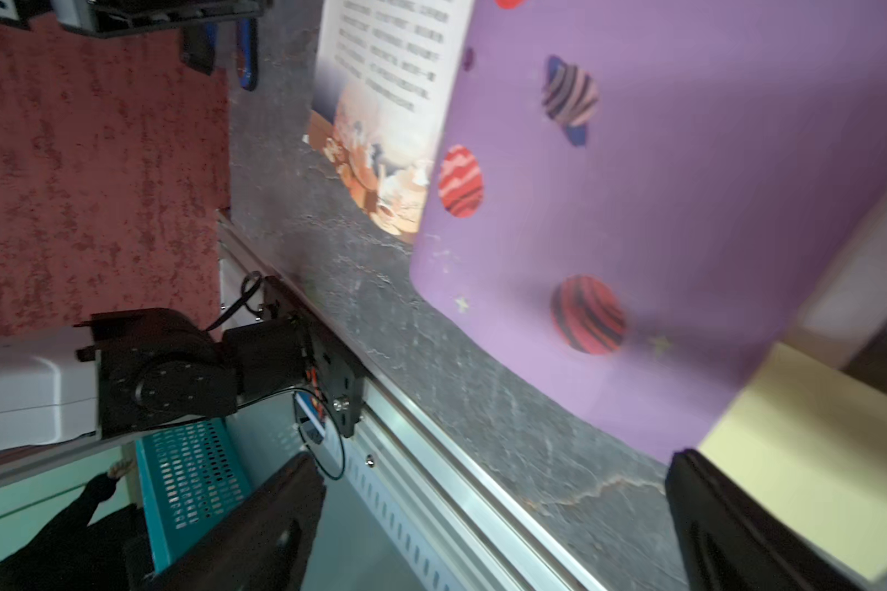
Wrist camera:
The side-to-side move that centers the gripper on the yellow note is 112 mm to the right.
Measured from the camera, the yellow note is 115 mm away.
